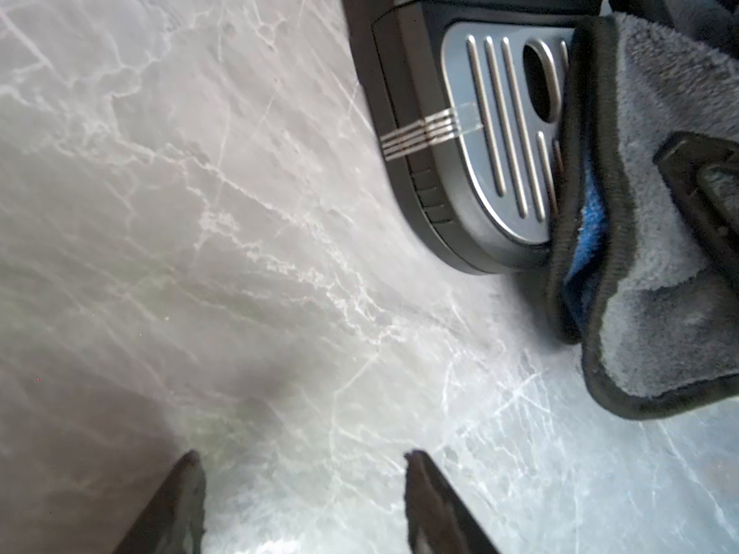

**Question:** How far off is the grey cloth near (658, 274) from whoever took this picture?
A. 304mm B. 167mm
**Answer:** B.

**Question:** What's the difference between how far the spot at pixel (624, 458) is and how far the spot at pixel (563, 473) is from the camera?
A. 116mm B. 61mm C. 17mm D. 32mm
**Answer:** D.

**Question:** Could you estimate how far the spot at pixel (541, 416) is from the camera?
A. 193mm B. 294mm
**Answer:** A.

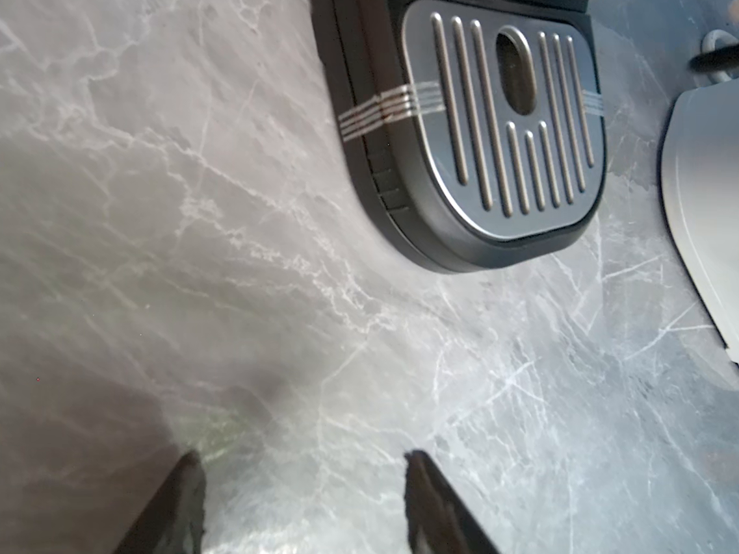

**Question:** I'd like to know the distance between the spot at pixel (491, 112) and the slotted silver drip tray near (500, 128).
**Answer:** 6mm

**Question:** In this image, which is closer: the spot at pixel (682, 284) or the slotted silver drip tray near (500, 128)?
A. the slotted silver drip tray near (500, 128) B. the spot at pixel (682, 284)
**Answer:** A.

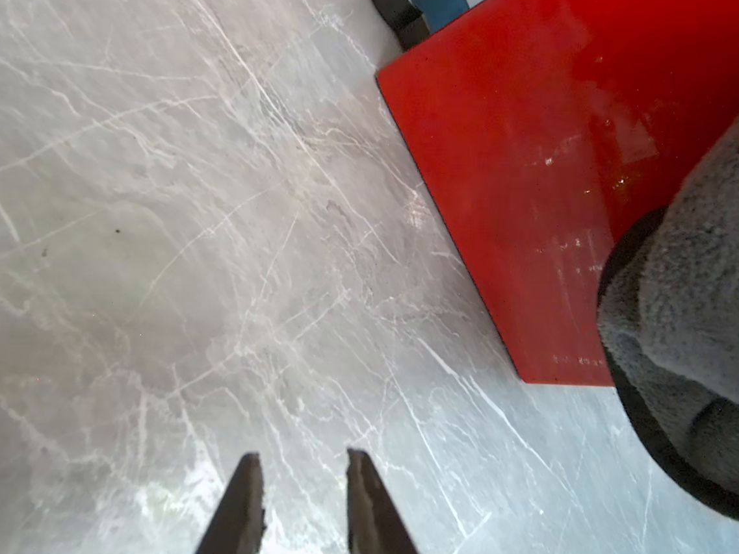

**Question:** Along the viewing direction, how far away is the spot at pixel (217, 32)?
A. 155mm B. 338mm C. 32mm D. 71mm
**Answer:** A.

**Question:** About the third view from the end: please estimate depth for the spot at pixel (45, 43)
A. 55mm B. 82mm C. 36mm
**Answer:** B.

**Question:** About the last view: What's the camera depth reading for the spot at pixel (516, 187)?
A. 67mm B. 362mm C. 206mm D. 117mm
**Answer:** C.

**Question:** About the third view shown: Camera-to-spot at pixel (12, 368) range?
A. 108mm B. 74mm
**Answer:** A.

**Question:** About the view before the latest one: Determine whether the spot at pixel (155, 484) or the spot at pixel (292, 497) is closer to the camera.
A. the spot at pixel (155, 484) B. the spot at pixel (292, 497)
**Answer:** A.

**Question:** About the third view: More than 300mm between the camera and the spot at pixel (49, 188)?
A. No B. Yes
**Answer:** A.

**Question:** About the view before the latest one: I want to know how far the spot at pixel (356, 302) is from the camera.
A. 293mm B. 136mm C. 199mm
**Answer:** B.

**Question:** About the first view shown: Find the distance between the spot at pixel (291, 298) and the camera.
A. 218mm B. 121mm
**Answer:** B.

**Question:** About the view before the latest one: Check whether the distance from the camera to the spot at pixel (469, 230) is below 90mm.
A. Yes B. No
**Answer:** B.

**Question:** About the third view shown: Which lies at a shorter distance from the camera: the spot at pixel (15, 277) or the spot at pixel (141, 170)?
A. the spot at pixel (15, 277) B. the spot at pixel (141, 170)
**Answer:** A.

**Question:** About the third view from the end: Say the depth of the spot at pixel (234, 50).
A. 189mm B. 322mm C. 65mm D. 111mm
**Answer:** D.

